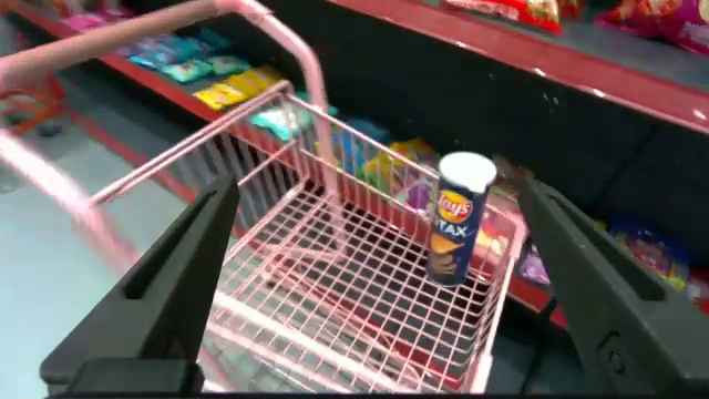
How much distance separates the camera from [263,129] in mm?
909

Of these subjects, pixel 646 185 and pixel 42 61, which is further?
pixel 646 185

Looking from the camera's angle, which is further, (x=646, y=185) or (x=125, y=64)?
(x=125, y=64)

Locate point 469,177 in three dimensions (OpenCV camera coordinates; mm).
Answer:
(139, -30, 435)

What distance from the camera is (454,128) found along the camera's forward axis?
923 millimetres

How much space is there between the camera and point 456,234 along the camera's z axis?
0.480 metres

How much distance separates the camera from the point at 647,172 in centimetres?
74.5

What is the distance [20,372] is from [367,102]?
3.858 ft

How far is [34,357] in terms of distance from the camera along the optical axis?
0.974 m

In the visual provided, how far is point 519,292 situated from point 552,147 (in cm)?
34.7

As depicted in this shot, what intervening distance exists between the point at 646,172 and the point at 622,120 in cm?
13.0

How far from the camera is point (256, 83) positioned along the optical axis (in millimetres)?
1050

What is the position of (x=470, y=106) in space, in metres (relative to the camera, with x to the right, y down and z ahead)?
(0.282, -0.231, 0.870)

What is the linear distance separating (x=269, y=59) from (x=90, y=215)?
918mm

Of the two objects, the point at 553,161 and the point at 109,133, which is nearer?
the point at 553,161

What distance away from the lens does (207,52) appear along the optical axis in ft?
3.657

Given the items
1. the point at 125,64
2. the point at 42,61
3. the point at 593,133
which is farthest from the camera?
the point at 125,64

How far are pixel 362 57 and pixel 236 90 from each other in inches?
14.18

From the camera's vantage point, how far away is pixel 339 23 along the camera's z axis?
93.0 centimetres

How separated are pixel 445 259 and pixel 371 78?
0.620m

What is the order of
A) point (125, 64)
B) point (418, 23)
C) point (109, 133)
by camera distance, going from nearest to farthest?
point (418, 23) < point (125, 64) < point (109, 133)

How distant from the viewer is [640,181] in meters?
0.761

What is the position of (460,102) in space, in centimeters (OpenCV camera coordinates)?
(25.9, -24.3, 87.7)
